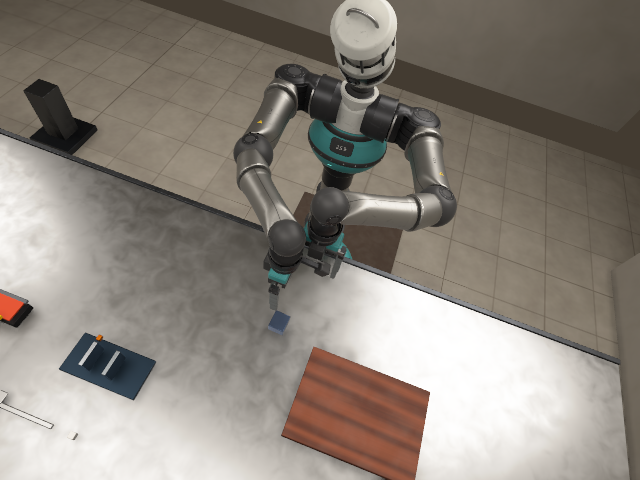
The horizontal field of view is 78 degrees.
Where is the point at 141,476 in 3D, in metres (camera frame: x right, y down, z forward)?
(-0.395, 0.523, 0.872)

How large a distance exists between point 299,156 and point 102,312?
5.920ft

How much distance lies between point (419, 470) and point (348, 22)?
3.352 feet

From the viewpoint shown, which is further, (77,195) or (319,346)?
(77,195)

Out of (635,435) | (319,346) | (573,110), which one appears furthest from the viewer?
(573,110)

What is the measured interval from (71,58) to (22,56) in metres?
0.313

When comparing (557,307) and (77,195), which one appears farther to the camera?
(557,307)

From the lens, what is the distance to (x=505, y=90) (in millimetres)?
3327

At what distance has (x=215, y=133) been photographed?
2.637 metres

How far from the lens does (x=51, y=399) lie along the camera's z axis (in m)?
0.927

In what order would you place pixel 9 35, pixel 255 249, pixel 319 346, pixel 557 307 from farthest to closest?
1. pixel 9 35
2. pixel 557 307
3. pixel 255 249
4. pixel 319 346

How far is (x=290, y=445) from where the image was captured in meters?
0.946

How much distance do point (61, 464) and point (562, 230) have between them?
283.9 centimetres

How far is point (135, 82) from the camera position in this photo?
2794 millimetres

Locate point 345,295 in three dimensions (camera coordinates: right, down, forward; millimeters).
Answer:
(76, 166, 1181)

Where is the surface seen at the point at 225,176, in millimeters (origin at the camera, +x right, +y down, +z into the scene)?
(-587, -395, 2452)

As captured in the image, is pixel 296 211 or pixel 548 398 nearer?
pixel 548 398

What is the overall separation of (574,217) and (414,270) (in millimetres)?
1302

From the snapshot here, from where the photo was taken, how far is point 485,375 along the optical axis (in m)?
1.109

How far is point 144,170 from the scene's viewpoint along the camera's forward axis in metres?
2.388

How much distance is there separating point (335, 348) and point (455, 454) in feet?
1.290

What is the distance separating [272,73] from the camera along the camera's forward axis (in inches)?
120.81

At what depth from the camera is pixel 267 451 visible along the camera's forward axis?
0.932 meters
